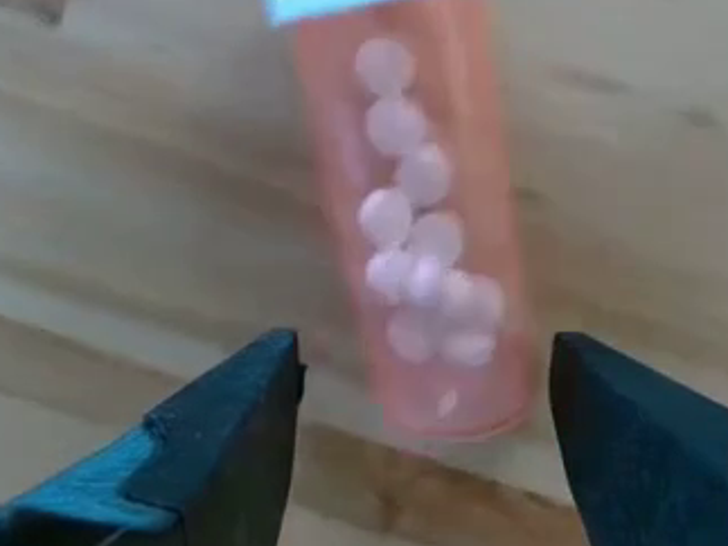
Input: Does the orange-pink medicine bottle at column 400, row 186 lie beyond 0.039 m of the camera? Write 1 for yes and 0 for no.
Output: 1
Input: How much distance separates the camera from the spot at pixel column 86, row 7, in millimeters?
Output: Around 98 mm.
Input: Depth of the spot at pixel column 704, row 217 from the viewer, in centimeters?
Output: About 10.9 cm from the camera.
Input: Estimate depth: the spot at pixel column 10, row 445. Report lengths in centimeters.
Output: 11.7 cm from the camera.
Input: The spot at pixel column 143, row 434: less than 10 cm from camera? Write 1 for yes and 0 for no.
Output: 1
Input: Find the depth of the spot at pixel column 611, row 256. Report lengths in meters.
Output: Approximately 0.110 m.
